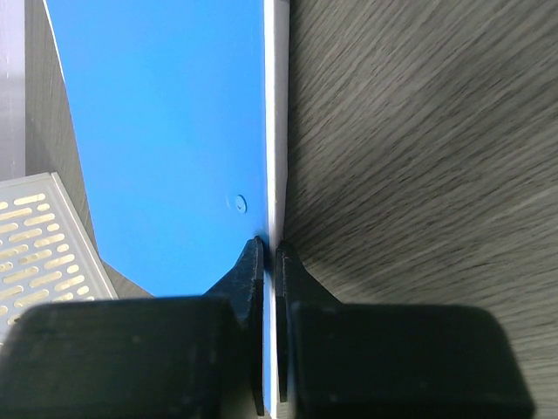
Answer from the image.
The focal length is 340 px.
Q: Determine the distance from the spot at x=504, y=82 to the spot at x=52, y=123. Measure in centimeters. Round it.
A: 37 cm
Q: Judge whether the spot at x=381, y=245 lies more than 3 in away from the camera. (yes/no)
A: yes
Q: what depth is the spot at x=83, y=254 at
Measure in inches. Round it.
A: 14 in
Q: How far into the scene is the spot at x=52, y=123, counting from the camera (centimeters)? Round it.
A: 33 cm
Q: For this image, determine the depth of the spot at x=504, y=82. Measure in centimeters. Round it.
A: 8 cm
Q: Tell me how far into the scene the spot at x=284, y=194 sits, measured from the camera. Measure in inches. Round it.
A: 6 in
